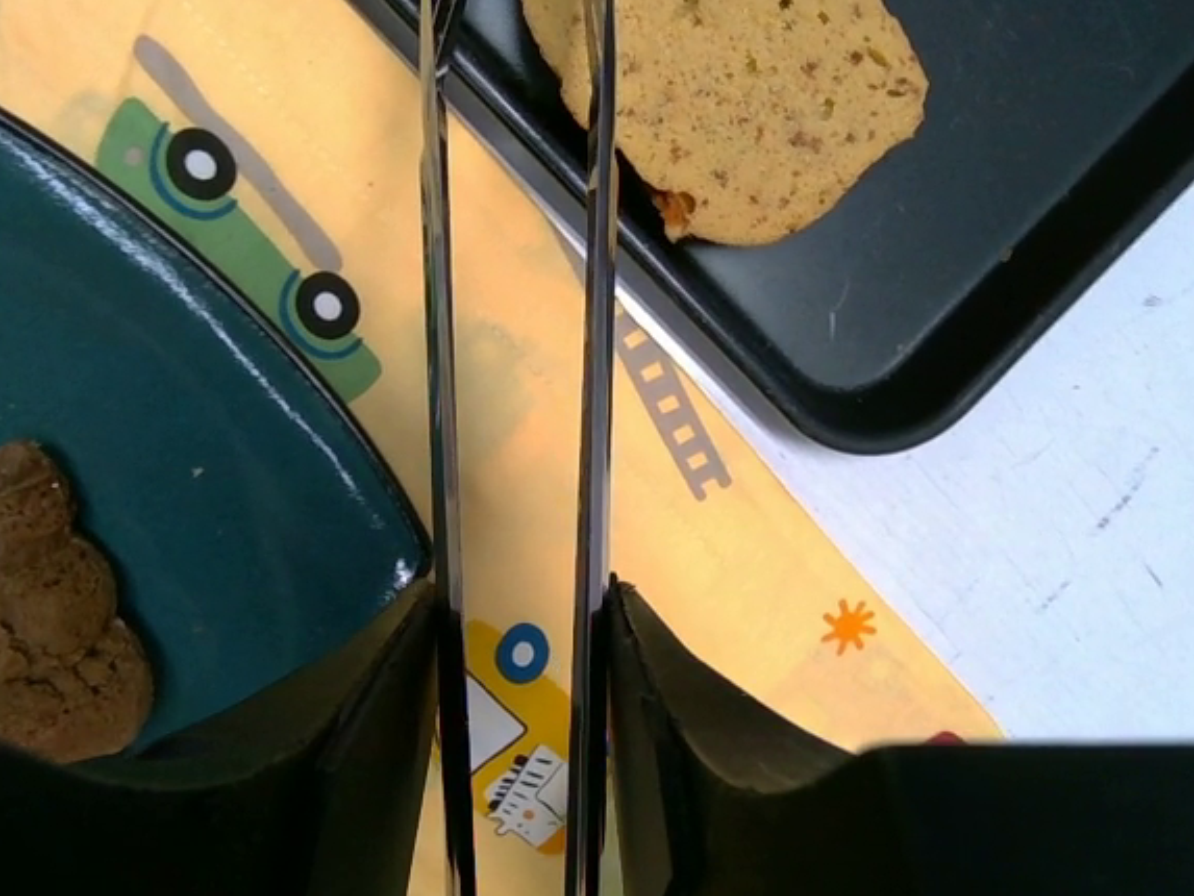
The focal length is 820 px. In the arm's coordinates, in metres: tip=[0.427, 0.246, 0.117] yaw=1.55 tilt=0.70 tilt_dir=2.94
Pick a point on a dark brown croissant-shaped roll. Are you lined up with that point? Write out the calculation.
Dark brown croissant-shaped roll: at (5, 621)
Going straight down, the gripper lands at: (486, 500)
Gap right in the image ≈ -0.115 m
Gap up in the image ≈ -0.018 m
Image right, in the arm's axes = (cos(yaw), sin(yaw)) = (cos(1.55), sin(1.55)) = (0.021, 1.000)
Image up, in the arm's axes = (-sin(yaw), cos(yaw)) = (-1.000, 0.021)
Move = gap right × image right + gap up × image up = -0.115 × (0.021, 1.000) + (-0.018) × (-1.000, 0.021) = (0.016, -0.115) m
Goal = tip + move = (0.427, 0.246) + (0.016, -0.115) = (0.443, 0.131) m
Length of the move = √(0.016² + (-0.115)²) = 0.116 m
Lined up (within 0.02 m)? 0.116 ≥ 0.02, so no
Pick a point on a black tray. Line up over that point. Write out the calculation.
Black tray: at (974, 267)
Going straight down, the gripper lands at: (486, 500)
Gap right in the image ≈ 0.149 m
Gap up in the image ≈ 0.071 m
Image right, in the arm's axes = (cos(yaw), sin(yaw)) = (cos(1.55), sin(1.55)) = (0.021, 1.000)
Image up, in the arm's axes = (-sin(yaw), cos(yaw)) = (-1.000, 0.021)
Move = gap right × image right + gap up × image up = 0.149 × (0.021, 1.000) + 0.071 × (-1.000, 0.021) = (-0.068, 0.150) m
Goal = tip + move = (0.427, 0.246) + (-0.068, 0.150) = (0.359, 0.396) m
Length of the move = √((-0.068)² + 0.150²) = 0.165 m
Lined up before moving (within 0.02 m)? 0.165 ≥ 0.02, so no
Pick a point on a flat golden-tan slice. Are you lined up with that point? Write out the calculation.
Flat golden-tan slice: at (744, 90)
Going straight down, the gripper lands at: (486, 500)
Gap right in the image ≈ 0.063 m
Gap up in the image ≈ 0.109 m
Image right, in the arm's axes = (cos(yaw), sin(yaw)) = (cos(1.55), sin(1.55)) = (0.021, 1.000)
Image up, in the arm's axes = (-sin(yaw), cos(yaw)) = (-1.000, 0.021)
Move = gap right × image right + gap up × image up = 0.063 × (0.021, 1.000) + 0.109 × (-1.000, 0.021) = (-0.108, 0.065) m
Goal = tip + move = (0.427, 0.246) + (-0.108, 0.065) = (0.319, 0.311) m
Length of the move = √((-0.108)² + 0.065²) = 0.126 m
Lined up (within 0.02 m)? 0.126 ≥ 0.02, so no
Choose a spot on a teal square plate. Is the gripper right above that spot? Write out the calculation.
Teal square plate: at (140, 371)
Going straight down, the gripper lands at: (486, 500)
Gap right in the image ≈ -0.089 m
Gap up in the image ≈ 0.038 m
Image right, in the arm's axes = (cos(yaw), sin(yaw)) = (cos(1.55), sin(1.55)) = (0.021, 1.000)
Image up, in the arm's axes = (-sin(yaw), cos(yaw)) = (-1.000, 0.021)
Move = gap right × image right + gap up × image up = -0.089 × (0.021, 1.000) + 0.038 × (-1.000, 0.021) = (-0.040, -0.088) m
Goal = tip + move = (0.427, 0.246) + (-0.040, -0.088) = (0.387, 0.158) m
Length of the move = √((-0.040)² + (-0.088)²) = 0.097 m
Lined up (within 0.02 m)? 0.097 ≥ 0.02, so no
